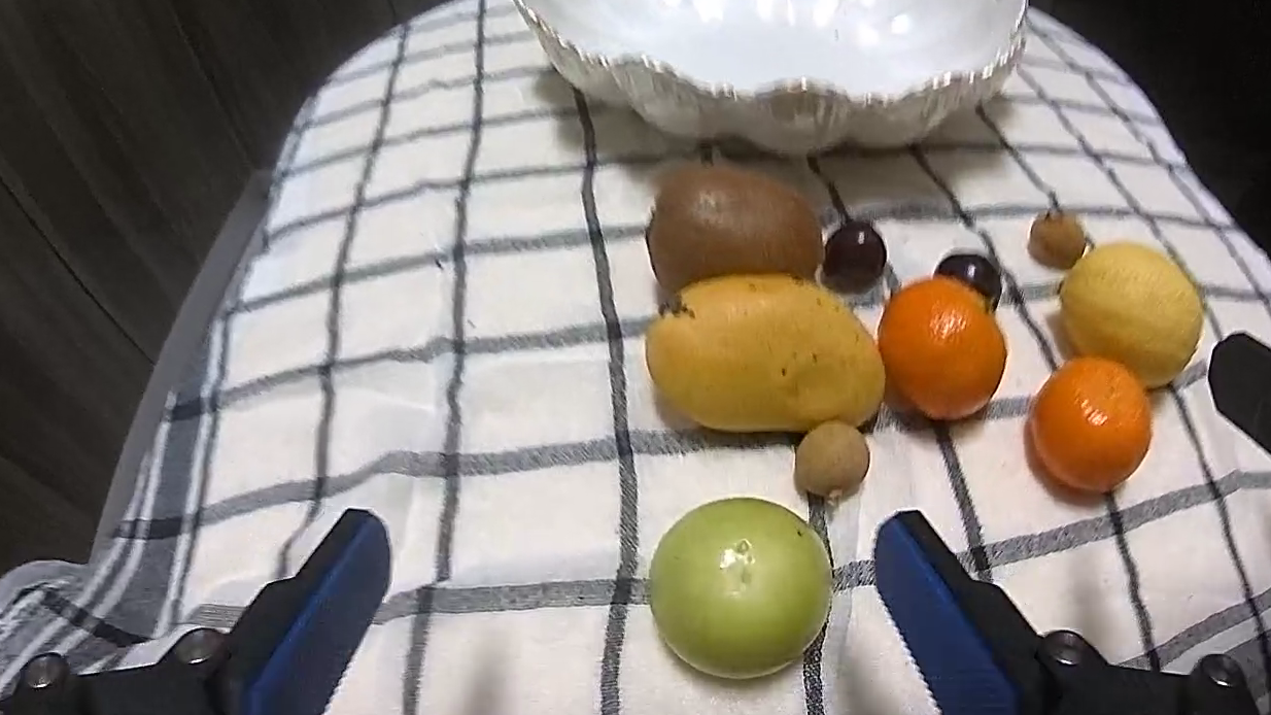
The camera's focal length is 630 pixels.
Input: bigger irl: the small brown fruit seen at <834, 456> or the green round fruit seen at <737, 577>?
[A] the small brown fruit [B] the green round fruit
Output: [B]
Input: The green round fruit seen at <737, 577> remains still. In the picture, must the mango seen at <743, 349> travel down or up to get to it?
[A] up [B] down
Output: [B]
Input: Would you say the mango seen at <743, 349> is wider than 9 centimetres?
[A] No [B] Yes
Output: [A]
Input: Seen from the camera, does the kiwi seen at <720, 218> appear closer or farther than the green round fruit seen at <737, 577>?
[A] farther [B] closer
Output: [A]
